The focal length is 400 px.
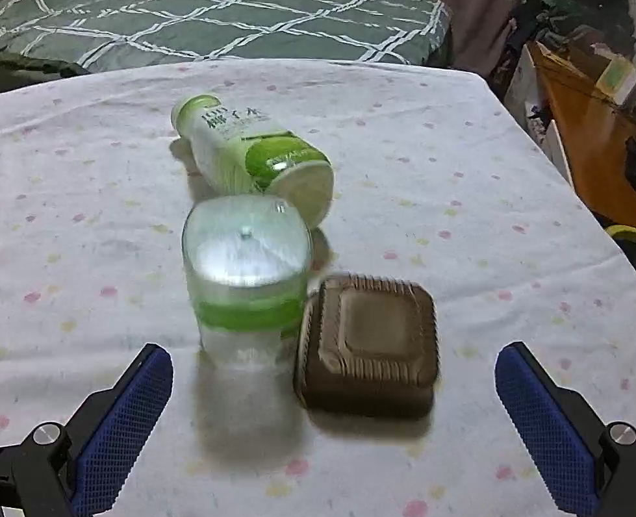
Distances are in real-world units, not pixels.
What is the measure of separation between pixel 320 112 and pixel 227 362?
0.841 feet

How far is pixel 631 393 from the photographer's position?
194mm

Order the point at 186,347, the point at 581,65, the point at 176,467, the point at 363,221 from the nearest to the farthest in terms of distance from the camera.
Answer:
the point at 176,467
the point at 186,347
the point at 363,221
the point at 581,65

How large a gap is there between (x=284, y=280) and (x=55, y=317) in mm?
140

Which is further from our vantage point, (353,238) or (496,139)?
(496,139)

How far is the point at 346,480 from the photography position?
0.511ft

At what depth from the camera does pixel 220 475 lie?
0.150 m

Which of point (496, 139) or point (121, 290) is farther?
point (496, 139)

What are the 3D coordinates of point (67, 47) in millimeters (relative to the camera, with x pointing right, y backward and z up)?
(-731, -871, 596)

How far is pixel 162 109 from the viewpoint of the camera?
0.320 metres

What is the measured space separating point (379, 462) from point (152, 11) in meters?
1.506

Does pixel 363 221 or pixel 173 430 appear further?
pixel 363 221

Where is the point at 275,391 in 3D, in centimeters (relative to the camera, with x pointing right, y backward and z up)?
(-2.0, -18.1, -6.3)

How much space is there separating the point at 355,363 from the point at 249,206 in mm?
79

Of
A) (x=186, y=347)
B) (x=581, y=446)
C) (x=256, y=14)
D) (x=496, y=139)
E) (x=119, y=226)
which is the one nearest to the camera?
(x=581, y=446)

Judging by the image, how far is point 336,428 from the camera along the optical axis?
6.78 inches

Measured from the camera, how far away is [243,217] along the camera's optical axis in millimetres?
154

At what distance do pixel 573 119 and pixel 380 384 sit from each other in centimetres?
121.4

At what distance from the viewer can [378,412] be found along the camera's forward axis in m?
0.175

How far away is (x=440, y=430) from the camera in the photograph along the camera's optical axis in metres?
0.176

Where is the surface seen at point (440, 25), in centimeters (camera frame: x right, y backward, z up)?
(52.7, -146.7, 101.0)

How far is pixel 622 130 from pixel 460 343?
1.377 metres

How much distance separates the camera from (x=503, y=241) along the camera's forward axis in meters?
0.274
